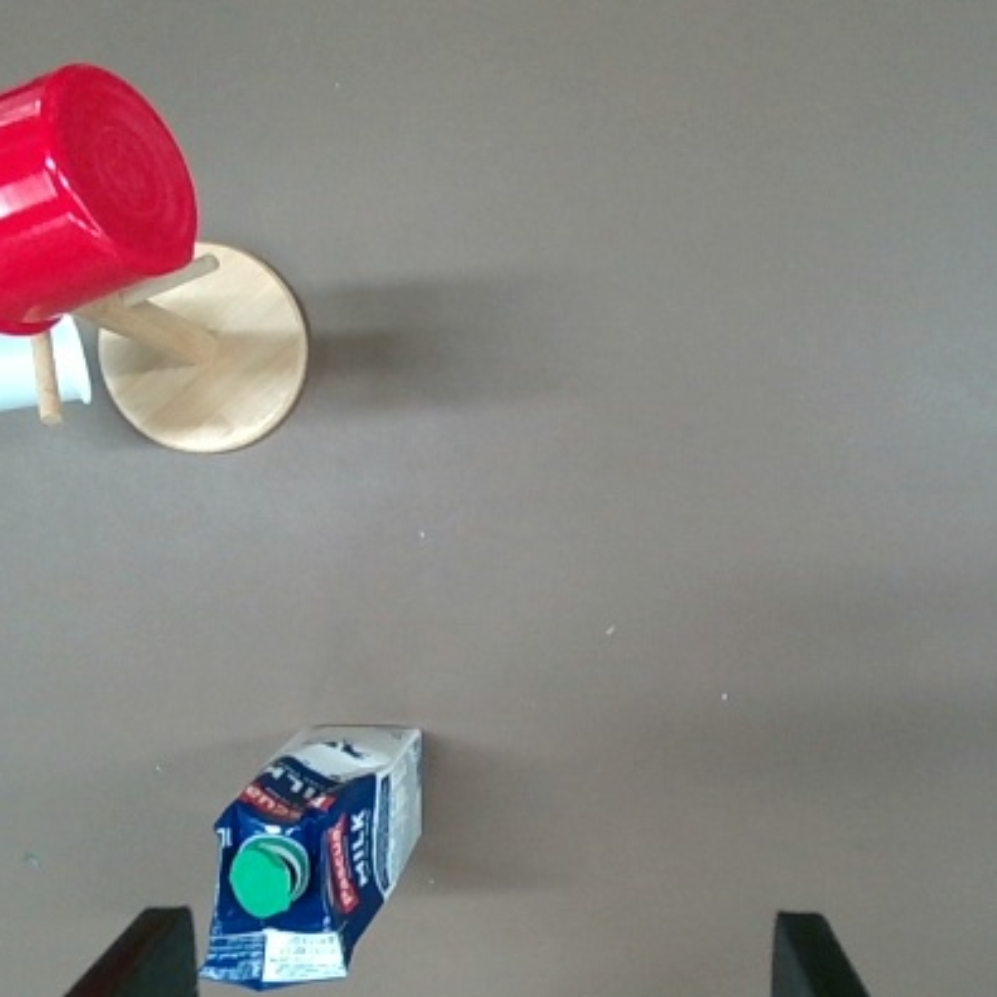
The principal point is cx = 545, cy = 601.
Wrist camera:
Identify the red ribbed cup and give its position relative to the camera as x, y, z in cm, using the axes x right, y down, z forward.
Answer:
[-15.4, -12.5, 29.6]
